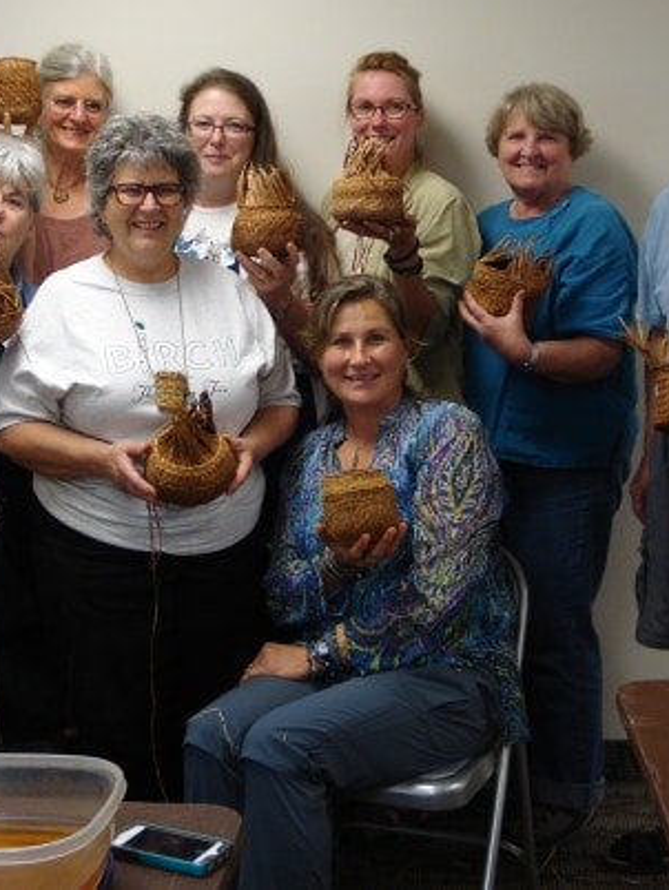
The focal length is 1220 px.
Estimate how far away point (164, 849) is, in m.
1.356
